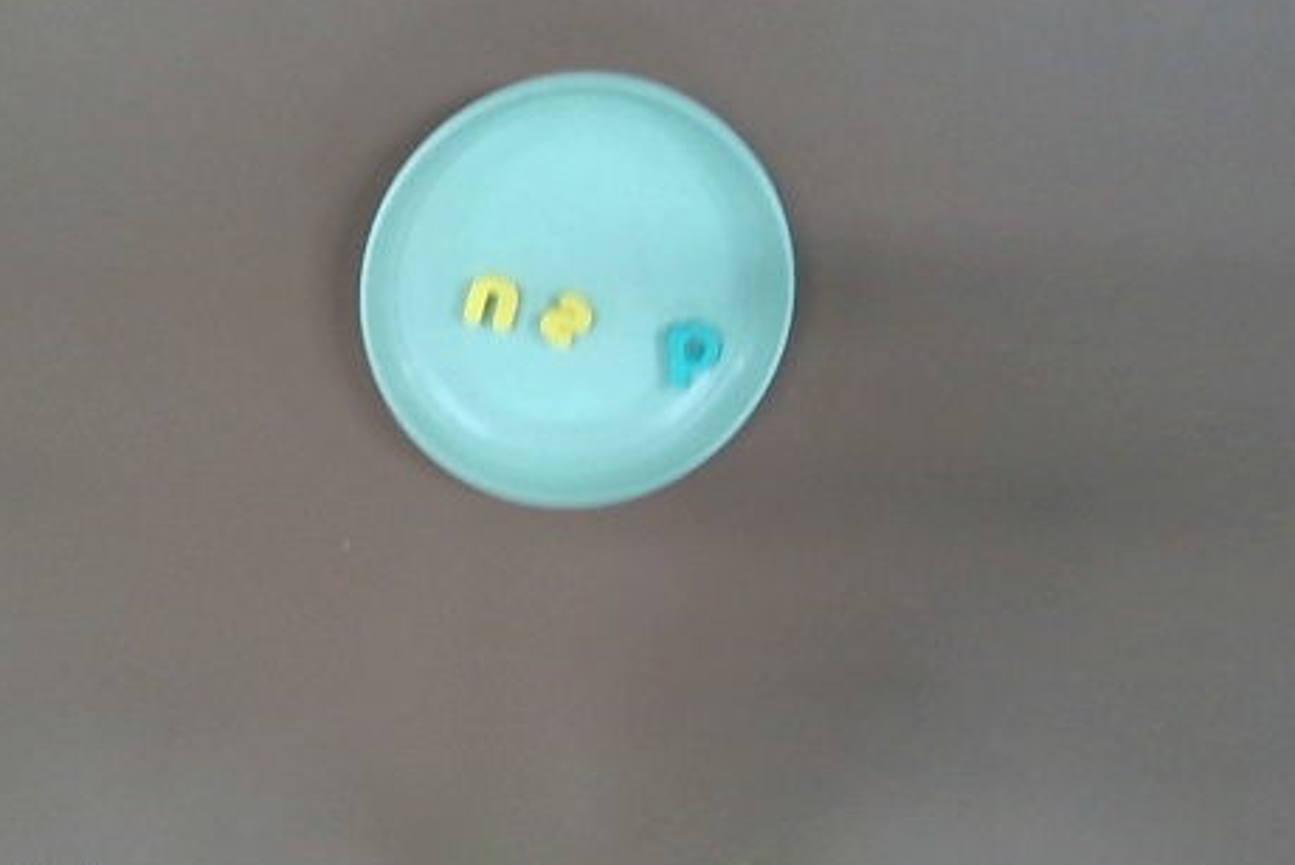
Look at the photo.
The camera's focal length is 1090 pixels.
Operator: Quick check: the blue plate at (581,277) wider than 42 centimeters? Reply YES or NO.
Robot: NO.
